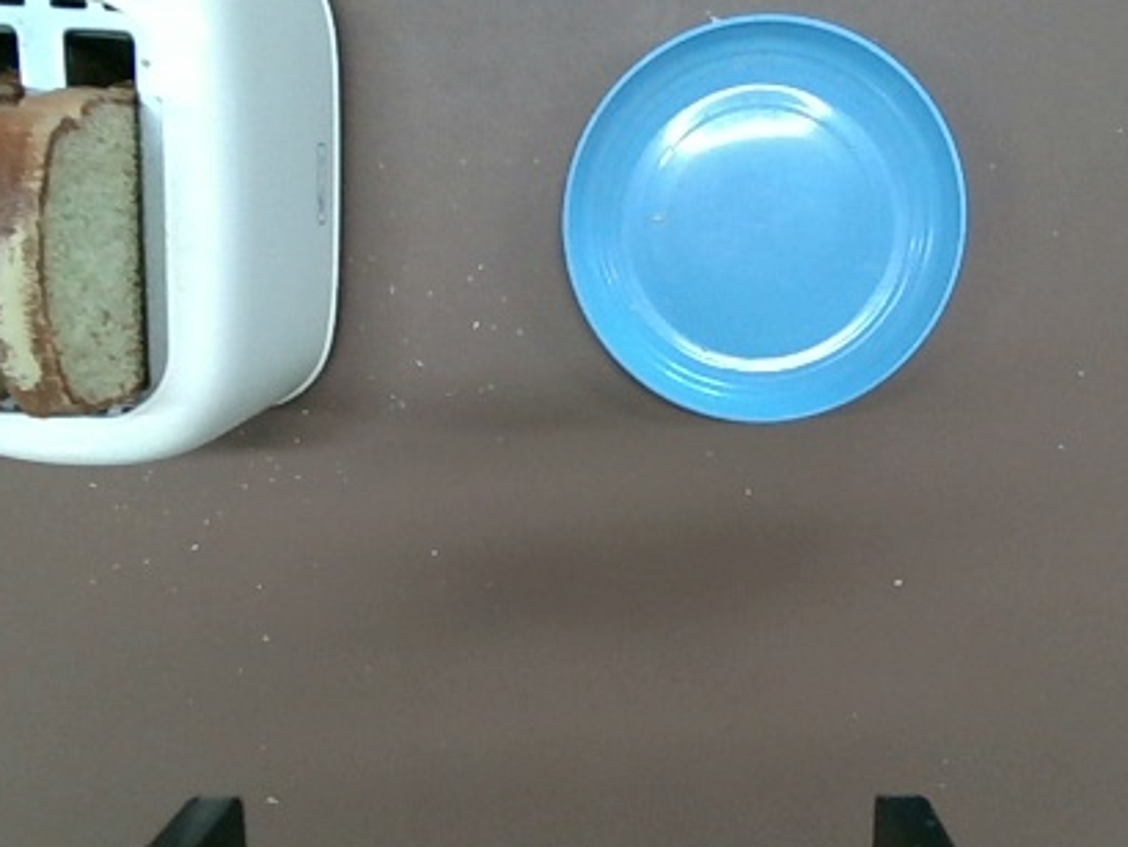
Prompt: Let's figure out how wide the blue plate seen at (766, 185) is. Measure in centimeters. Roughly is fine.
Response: 20 cm.

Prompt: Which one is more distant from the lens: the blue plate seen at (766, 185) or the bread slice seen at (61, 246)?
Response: The blue plate.

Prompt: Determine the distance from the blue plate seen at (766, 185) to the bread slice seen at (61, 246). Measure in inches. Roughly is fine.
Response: 13 in.

